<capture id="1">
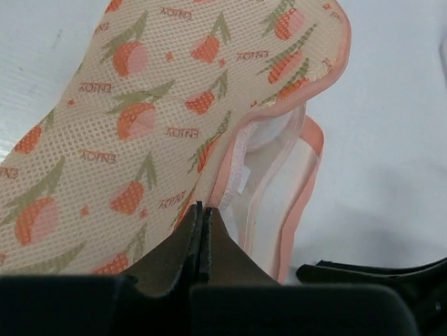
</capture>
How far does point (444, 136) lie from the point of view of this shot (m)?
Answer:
0.481 m.
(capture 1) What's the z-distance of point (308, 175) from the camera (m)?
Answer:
0.354 m.
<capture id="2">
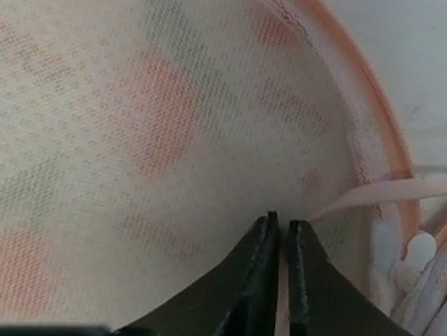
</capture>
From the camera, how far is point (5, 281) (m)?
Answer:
0.154 m.
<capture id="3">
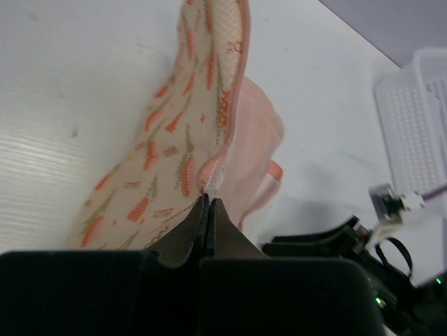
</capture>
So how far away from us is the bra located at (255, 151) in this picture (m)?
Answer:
0.395 m.
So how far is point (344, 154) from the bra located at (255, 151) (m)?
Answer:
0.228 m.
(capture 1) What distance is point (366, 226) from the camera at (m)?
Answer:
0.385 m.
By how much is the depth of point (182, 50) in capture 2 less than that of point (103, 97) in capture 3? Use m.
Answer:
0.159 m.
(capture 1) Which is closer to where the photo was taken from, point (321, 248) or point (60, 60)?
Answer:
Point (60, 60).
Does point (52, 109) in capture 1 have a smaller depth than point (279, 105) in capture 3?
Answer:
Yes.
